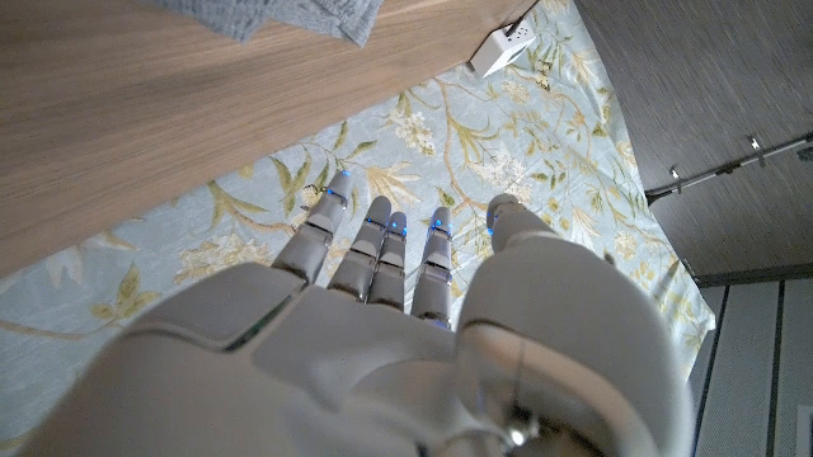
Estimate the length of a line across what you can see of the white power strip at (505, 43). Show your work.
Real size ~ 15.0 cm
Edge pixels: (472, 66), (530, 27)
Size in the image = sqrt((530 - 472)**2 + (66 - 27)**2) = 70 px
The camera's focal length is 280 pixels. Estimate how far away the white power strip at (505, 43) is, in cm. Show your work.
Distance = focal length * real size / size in the image = 280 * 15.0 / 70 = 60.0 cm
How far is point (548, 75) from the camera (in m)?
0.73
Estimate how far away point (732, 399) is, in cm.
119.5
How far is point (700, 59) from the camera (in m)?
1.28
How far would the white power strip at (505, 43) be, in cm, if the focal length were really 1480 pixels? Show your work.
Distance = focal length * real size / size in the image = 1480 * 15.0 / 70 = 317.1 cm
